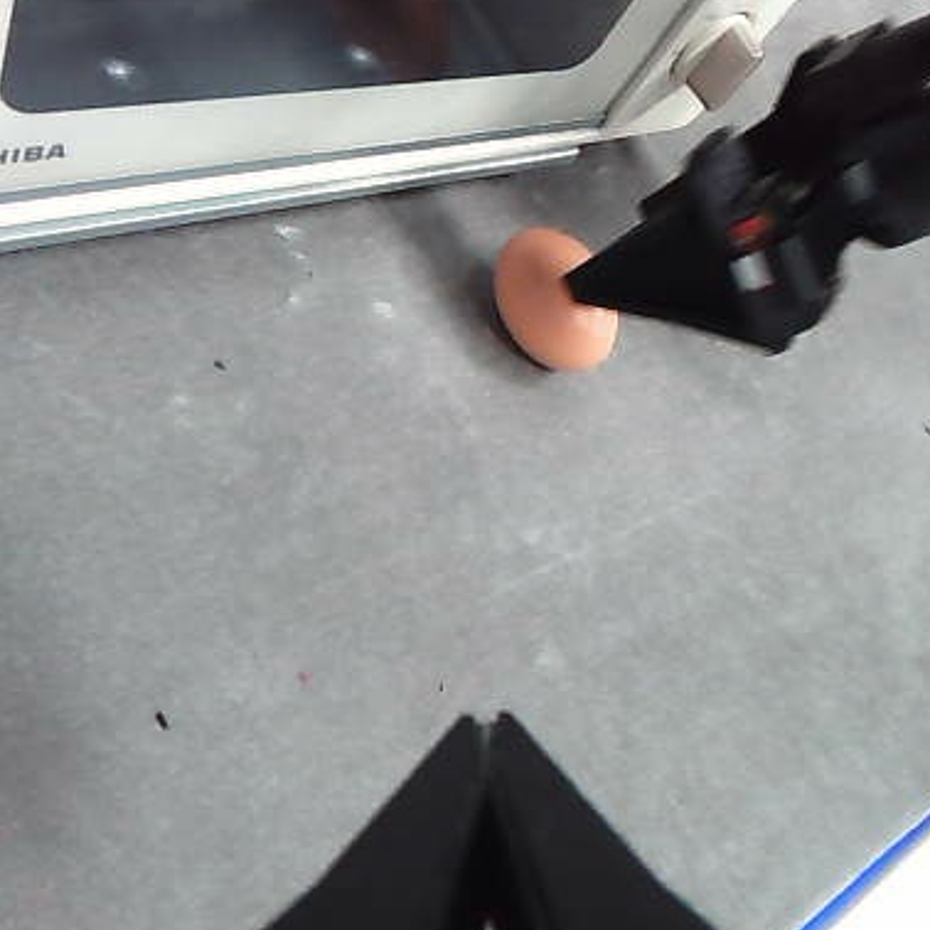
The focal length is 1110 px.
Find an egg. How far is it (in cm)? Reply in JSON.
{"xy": [564, 333], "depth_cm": 42.7}
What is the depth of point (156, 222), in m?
0.376
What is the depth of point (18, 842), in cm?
28.2
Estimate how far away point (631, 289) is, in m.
0.410
